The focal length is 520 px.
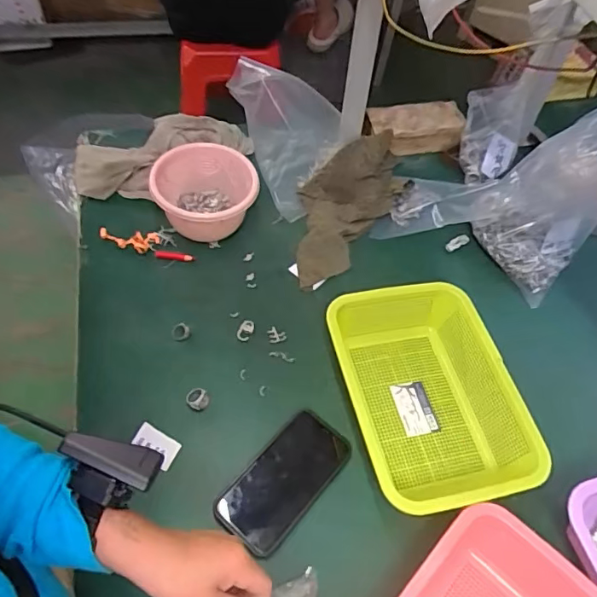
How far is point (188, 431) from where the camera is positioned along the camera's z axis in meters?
0.60

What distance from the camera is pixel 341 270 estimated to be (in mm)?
757

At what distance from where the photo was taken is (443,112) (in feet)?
3.00

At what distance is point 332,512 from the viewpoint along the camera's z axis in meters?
0.57

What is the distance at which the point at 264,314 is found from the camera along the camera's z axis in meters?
0.70

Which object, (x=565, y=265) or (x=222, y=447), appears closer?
(x=222, y=447)

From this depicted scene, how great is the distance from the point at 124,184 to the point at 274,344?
343 millimetres

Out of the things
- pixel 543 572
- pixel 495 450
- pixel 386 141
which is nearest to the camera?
pixel 543 572

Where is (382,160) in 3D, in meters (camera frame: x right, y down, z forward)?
(0.138, -0.226, 0.859)

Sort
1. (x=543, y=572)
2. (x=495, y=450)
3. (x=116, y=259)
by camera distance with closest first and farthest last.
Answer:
(x=543, y=572) < (x=495, y=450) < (x=116, y=259)

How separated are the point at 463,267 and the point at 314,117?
33.2cm

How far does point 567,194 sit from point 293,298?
397 millimetres

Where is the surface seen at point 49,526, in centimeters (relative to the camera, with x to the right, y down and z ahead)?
(-16.7, 15.3, 35.1)

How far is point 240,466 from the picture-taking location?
22.80 inches

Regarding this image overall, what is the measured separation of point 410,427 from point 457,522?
13.6 cm

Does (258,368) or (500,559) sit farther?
(258,368)

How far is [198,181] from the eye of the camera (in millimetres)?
764

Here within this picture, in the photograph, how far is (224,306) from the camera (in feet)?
2.29

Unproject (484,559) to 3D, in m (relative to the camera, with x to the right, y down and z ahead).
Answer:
(0.195, 0.272, 0.546)

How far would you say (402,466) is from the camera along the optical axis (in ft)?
1.97

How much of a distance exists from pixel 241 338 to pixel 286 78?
1.267ft

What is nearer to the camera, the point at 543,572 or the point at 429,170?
the point at 543,572

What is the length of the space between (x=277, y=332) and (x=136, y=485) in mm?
344
